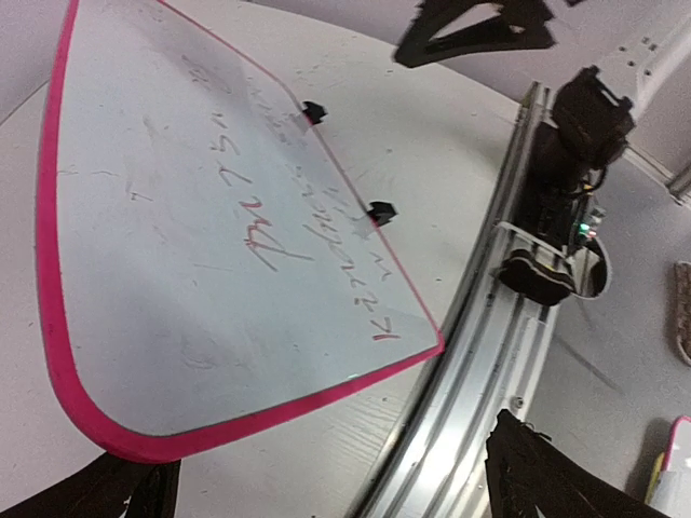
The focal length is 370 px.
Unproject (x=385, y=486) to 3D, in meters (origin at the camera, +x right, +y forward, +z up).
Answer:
(0.039, 0.244, -0.181)

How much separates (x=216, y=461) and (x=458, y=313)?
0.248 metres

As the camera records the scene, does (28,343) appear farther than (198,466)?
Yes

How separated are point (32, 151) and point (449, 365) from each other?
22.75 inches

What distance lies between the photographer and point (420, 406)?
0.281 meters

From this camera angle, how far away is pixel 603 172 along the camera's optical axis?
1.119 feet

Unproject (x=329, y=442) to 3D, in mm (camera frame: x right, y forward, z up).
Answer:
(-5, 268, -152)

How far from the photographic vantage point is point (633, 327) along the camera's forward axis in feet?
1.050

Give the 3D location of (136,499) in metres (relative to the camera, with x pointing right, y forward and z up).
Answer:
(-0.052, 0.071, -0.064)

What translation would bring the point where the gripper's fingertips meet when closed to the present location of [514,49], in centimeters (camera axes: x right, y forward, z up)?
(8.5, 4.9, 14.9)

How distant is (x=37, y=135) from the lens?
0.393m

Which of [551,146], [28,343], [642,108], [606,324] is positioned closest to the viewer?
[642,108]

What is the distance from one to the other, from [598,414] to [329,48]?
1.927 feet

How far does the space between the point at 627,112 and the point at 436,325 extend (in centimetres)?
27.3

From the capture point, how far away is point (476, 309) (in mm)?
318

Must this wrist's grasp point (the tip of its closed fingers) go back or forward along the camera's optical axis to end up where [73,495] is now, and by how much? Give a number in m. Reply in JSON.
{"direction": "back", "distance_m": 0.045}

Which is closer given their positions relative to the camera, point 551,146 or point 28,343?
point 28,343

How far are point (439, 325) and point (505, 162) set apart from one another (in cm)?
23.8

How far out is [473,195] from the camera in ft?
1.287

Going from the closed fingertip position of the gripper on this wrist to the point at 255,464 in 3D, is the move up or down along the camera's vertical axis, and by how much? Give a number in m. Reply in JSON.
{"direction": "down", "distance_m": 0.117}

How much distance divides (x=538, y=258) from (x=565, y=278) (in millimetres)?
54

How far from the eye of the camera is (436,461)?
253 mm

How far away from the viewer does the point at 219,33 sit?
505 millimetres

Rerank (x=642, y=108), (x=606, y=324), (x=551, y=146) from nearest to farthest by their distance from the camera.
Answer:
(x=642, y=108) → (x=606, y=324) → (x=551, y=146)

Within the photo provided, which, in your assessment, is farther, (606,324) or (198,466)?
(606,324)

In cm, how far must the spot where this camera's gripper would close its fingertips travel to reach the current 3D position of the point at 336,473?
20.4

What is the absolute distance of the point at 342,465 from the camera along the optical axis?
26.0cm
